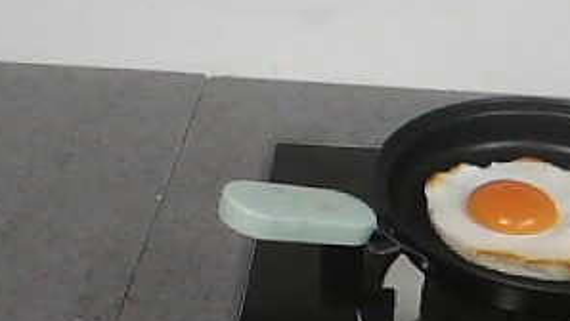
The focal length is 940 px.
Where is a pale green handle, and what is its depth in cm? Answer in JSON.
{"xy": [268, 211], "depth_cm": 35.1}
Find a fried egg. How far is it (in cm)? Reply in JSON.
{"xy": [526, 218], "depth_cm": 42.7}
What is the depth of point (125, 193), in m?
0.56
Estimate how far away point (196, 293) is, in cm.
49.3
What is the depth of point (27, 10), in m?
0.67
